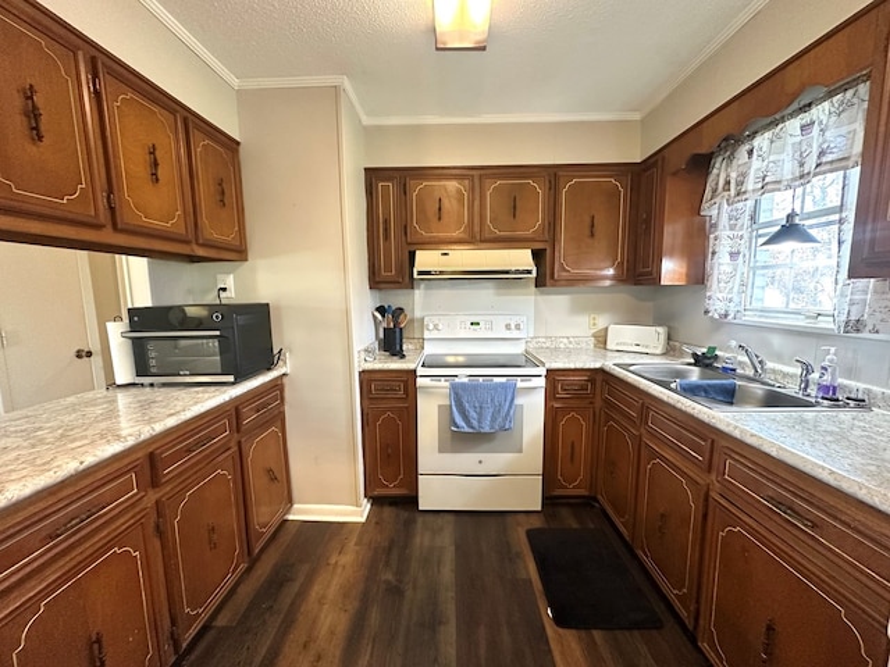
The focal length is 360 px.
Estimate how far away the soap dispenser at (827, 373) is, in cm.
138.5
